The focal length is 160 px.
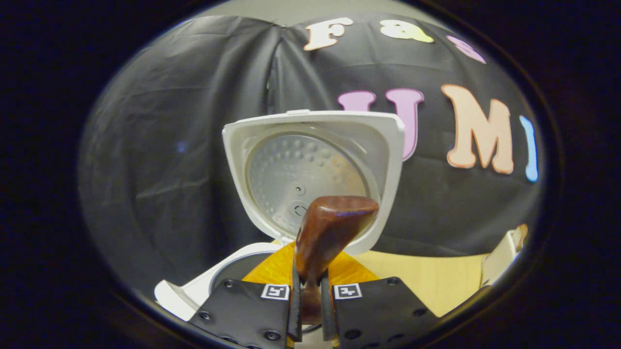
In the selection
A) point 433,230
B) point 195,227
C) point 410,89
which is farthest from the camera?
point 195,227

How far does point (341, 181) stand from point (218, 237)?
72.8 centimetres

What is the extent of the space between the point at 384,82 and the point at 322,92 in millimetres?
246

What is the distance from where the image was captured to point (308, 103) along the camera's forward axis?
57.6 centimetres

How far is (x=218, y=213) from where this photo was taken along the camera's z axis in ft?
2.061

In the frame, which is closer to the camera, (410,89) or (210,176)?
(410,89)

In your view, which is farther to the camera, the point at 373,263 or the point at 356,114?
the point at 373,263

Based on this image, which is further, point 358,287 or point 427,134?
point 427,134

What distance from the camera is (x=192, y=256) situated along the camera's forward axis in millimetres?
455

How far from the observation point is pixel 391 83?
38.0 centimetres

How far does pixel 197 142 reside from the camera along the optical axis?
21.41 inches

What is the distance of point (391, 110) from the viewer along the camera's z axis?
0.413 meters

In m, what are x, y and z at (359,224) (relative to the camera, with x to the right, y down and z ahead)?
(0.022, 0.024, 0.066)

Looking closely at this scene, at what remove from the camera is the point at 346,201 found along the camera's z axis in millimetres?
71

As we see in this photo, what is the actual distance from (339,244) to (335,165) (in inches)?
3.85

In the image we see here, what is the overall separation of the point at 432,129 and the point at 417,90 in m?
0.156

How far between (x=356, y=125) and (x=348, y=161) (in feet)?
0.129

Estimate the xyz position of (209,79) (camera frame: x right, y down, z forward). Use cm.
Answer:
(-47.6, -52.5, 46.7)

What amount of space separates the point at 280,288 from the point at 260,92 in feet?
2.757

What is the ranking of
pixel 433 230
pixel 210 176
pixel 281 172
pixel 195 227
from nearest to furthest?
pixel 281 172
pixel 433 230
pixel 195 227
pixel 210 176

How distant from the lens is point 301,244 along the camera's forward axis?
7.8 centimetres

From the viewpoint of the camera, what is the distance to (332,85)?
0.498 meters

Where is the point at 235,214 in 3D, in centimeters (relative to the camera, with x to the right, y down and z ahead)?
(-37.8, 21.1, 69.6)
